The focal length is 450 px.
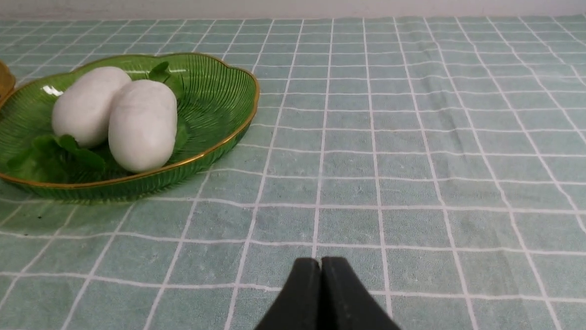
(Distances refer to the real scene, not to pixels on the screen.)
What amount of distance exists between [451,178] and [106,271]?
269 millimetres

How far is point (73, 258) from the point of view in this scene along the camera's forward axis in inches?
12.38

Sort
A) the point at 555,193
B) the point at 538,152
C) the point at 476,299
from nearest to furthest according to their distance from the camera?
the point at 476,299 < the point at 555,193 < the point at 538,152

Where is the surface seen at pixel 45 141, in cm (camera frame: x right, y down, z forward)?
(-20.7, -2.0, 38.5)

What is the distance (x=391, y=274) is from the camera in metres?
0.290

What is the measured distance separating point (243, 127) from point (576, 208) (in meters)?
0.265

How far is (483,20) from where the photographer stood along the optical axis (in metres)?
0.678

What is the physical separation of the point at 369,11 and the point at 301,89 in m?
0.279

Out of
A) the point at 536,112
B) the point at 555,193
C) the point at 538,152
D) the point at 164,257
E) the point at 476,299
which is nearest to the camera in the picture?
the point at 476,299

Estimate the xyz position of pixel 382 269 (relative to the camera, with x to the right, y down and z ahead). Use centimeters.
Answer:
(5.9, 6.9, 29.3)

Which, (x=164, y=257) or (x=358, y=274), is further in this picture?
(x=164, y=257)

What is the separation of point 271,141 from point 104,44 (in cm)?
39.1

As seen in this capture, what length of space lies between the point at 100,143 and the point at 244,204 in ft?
0.532

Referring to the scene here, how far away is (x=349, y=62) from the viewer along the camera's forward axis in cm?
58.0

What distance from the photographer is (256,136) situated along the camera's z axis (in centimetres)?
43.2

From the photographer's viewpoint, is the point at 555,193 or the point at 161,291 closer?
the point at 161,291

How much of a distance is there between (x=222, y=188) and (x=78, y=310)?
13.5 centimetres

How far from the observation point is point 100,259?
31.2cm

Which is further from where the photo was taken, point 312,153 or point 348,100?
point 348,100

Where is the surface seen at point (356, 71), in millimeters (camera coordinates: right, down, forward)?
(78, -116, 555)

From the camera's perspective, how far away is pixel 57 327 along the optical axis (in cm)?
27.0

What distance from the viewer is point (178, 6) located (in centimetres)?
75.9

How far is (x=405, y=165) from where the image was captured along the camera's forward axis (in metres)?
0.388
